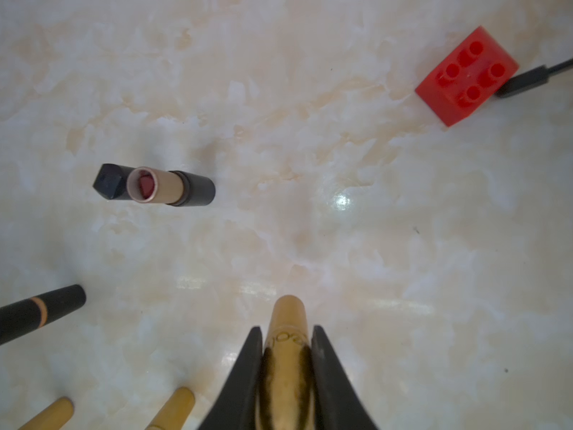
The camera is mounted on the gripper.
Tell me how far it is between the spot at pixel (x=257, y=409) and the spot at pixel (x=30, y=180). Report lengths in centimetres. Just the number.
22.9

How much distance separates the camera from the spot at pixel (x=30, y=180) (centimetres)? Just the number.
18.1

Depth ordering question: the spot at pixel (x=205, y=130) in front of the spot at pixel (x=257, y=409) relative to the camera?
no

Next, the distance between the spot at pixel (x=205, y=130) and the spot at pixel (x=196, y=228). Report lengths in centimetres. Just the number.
6.4

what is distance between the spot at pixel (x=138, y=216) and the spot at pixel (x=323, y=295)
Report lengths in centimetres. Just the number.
14.0

